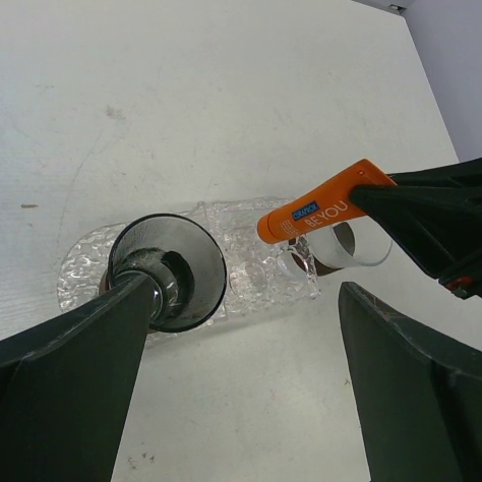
Robot, is the orange toothpaste at 325,206 under 0.09 meters from your finger tips? Write 1 for yes and 0 for no.
0
